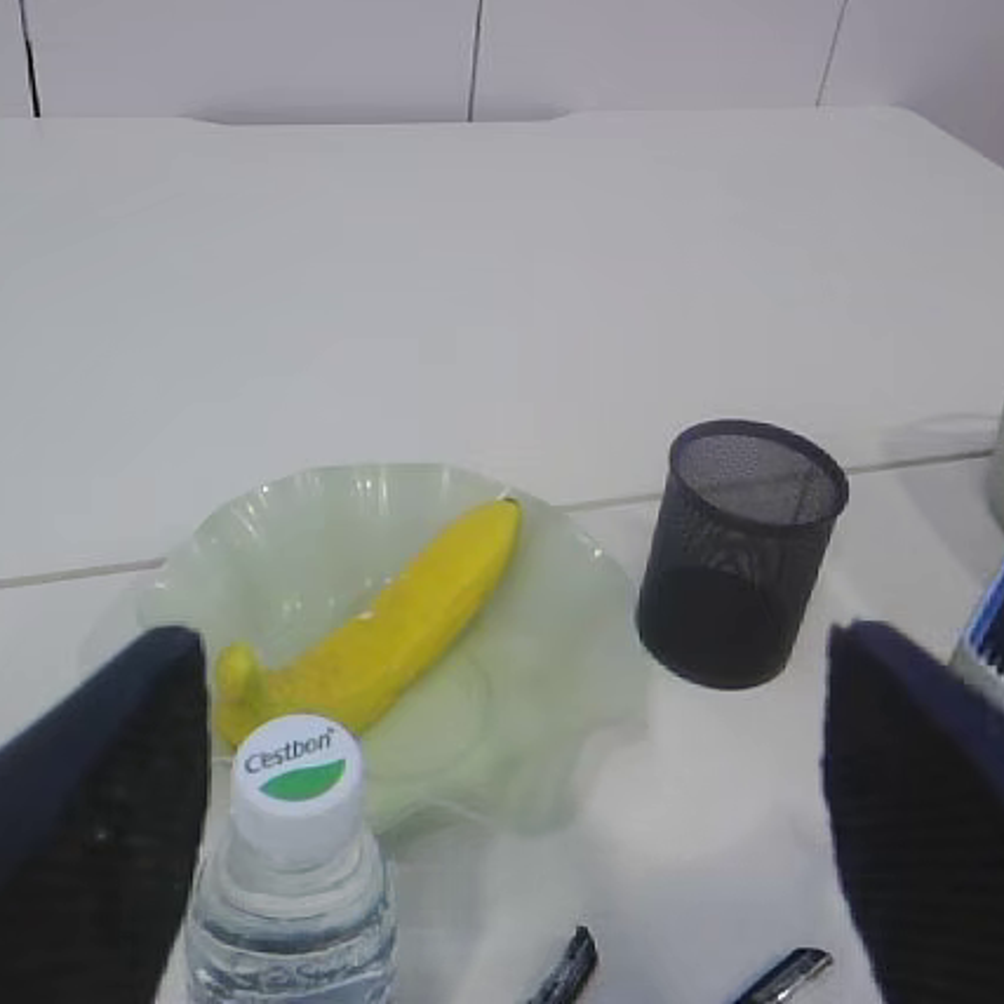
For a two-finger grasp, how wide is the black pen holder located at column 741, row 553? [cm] 7.7
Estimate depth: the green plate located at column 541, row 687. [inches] 21.2
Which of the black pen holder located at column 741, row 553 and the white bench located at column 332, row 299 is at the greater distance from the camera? white bench
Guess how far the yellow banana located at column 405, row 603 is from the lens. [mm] 527
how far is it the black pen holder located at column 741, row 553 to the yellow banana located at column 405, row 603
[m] 0.153
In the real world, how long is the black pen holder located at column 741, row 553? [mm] 129
